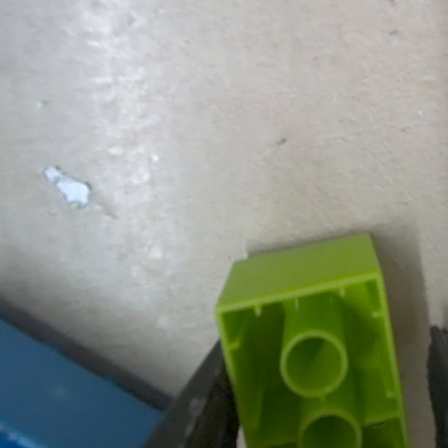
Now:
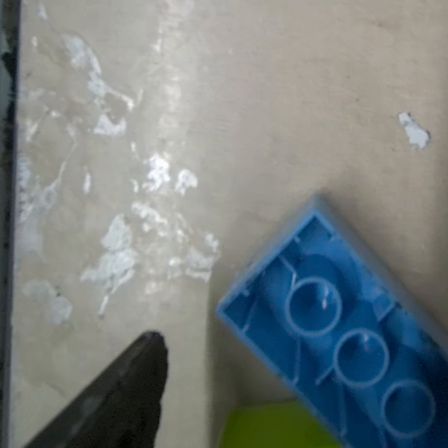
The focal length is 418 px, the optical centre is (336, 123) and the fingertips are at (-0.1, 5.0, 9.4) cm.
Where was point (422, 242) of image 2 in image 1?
[117, 309]
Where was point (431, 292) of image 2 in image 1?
[141, 362]
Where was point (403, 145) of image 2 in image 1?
[61, 205]
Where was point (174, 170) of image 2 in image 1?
out of view
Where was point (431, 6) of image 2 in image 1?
[45, 29]
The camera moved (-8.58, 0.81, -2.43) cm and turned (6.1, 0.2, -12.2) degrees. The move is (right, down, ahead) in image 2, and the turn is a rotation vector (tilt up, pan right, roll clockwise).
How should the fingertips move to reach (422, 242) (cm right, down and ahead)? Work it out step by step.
Same point in image 1: (117, 309)
Lens distortion: small
Corrected for the turn = (117, 309) rotated by (-6.1, -0.2, 12.2) degrees = (63, 311)
Shift in x = 63 - 422 = -359 px
Pixels from centre = 63 - 336 = -273 px
Depth = (focal length * move right - pixels from centre * move ahead) / shift = (418 * (-8.58) - (-273) * (-2.43)) / (-359) = (-3586.44 - 663.39) / (-359) = -4249.83 / (-359) = 11.8 cm
Right of the camera: about 2.4 cm
Down from the camera: about 3.1 cm
From the fingertips = (right, down, depth) - fingertips = (2.4, 3.1, 11.8) - (-0.1, 5.0, 9.4) = (2.5, -1.9, 2.4) cm
Between the fingers? no
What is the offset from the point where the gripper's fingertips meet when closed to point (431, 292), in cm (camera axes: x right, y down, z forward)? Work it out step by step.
Same point in image 1: (141, 362)
Lens distortion: small
Corrected for the turn = (141, 362) rotated by (-6.1, -0.2, 12.2) degrees = (72, 374)
Shift in x = 72 - 431 = -359 px
Pixels from centre = 72 - 336 = -264 px
Depth = (focal length * move right - pixels from centre * move ahead) / shift = (418 * (-8.58) - (-264) * (-2.43)) / (-359) = (-3586.44 - 641.52) / (-359) = -4227.96 / (-359) = 11.8 cm
Right of the camera: about 2.7 cm
Down from the camera: about 4.5 cm
From the fingertips = (right, down, depth) - fingertips = (2.7, 4.5, 11.8) - (-0.1, 5.0, 9.4) = (2.8, -0.5, 2.4) cm
Between the fingers? no
